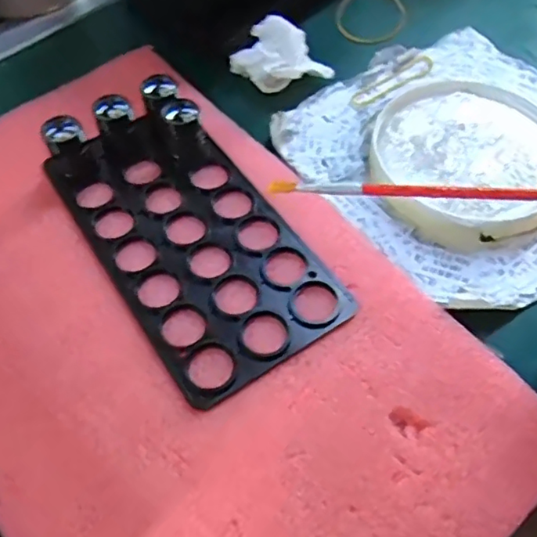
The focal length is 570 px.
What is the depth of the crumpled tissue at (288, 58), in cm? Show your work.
Edges: (259, 22), (332, 78)
Physical span ≈ 6.4 cm
Apparent span = √((332 - 259)² + (78 - 22)²) = 92 px
Depth = focal length × physical span / apparent span = 570 × 6.4 / 92 = 39.7 cm
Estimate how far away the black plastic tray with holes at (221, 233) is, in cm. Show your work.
Edges: (102, 122), (265, 374)
Physical span ≈ 16.9 cm
Apparent span = √((265 - 102)² + (374 - 122)²) = 300 px
Depth = focal length × physical span / apparent span = 570 × 16.9 / 300 = 32.1 cm
